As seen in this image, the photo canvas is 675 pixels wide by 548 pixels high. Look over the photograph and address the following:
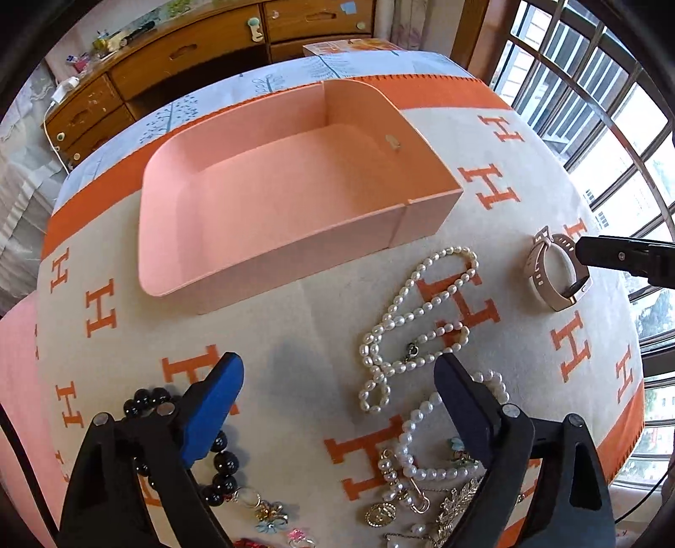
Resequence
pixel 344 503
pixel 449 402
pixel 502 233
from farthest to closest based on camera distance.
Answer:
pixel 502 233 → pixel 344 503 → pixel 449 402

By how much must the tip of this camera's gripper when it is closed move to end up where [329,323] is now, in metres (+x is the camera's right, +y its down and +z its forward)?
(-0.004, -0.014, 0.018)

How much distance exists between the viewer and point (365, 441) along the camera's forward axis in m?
0.127

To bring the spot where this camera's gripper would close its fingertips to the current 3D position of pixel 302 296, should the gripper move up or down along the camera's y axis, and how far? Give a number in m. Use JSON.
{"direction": "up", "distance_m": 0.029}

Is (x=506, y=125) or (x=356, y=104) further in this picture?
(x=506, y=125)

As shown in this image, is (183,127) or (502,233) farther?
(183,127)

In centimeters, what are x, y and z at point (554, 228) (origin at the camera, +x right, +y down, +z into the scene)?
(19.9, -5.2, 16.8)

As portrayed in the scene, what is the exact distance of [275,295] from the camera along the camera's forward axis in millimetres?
153

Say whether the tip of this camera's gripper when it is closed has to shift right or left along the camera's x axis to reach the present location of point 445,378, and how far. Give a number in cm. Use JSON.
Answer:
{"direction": "right", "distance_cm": 4.5}

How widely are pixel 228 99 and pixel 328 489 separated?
37.2cm

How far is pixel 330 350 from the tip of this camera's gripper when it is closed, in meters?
0.013

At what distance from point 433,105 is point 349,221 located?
0.215 meters

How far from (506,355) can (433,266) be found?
0.078 metres

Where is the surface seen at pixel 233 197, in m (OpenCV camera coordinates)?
(-0.076, -0.066, 0.174)

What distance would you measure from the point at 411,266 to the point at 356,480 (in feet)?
0.446

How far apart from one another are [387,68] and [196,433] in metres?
0.389

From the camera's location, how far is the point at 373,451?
0.125 metres

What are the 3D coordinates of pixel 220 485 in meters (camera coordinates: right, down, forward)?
(-0.068, 0.117, 0.107)

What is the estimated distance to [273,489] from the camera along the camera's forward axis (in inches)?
4.61

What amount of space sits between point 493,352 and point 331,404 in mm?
106

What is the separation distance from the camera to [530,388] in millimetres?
131

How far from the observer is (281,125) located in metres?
0.178

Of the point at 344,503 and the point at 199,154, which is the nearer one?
the point at 344,503

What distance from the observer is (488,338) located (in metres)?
0.143

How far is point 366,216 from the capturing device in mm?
115

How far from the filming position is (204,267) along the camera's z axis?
0.518 feet

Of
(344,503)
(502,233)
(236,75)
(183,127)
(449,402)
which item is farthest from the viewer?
(236,75)
